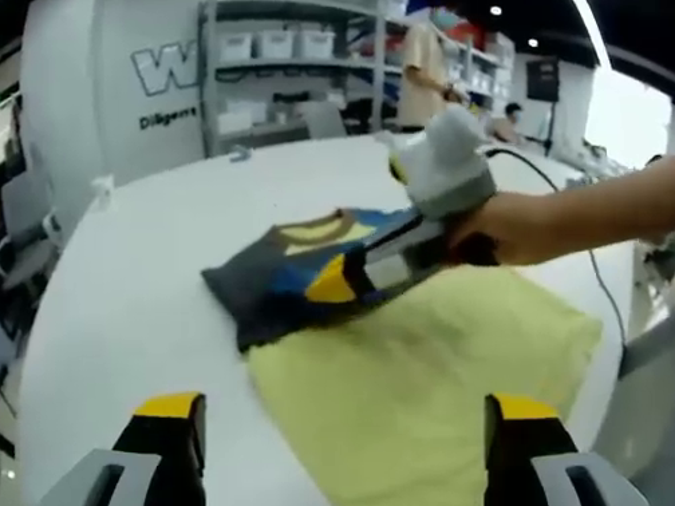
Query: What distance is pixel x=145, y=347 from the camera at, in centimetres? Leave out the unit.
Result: 24.2
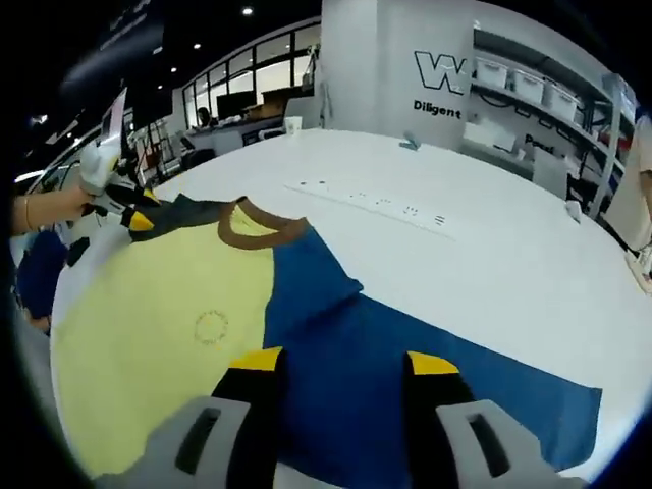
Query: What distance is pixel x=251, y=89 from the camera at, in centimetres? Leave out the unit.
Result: 309.6
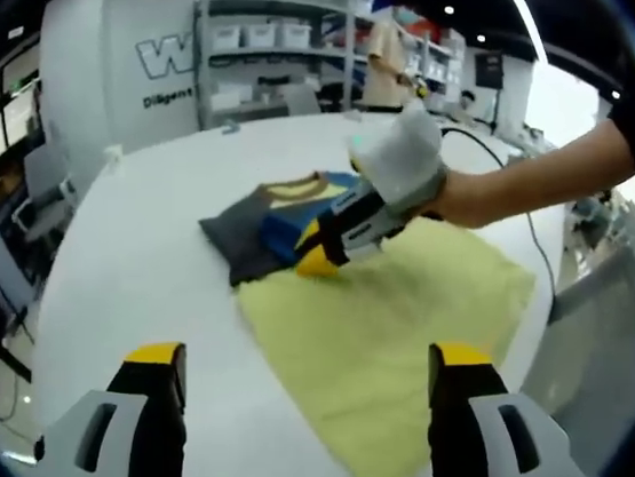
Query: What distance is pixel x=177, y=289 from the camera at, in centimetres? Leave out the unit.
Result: 24.7
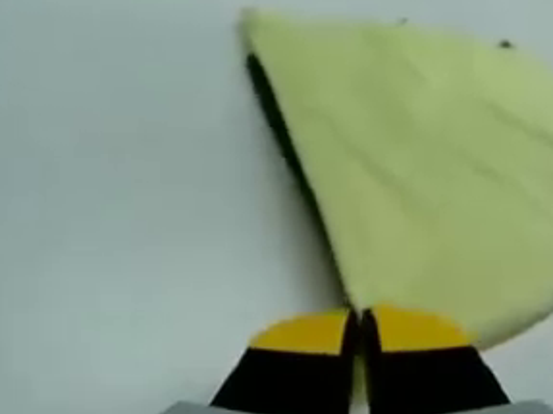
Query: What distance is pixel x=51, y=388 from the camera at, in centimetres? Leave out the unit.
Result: 11.0
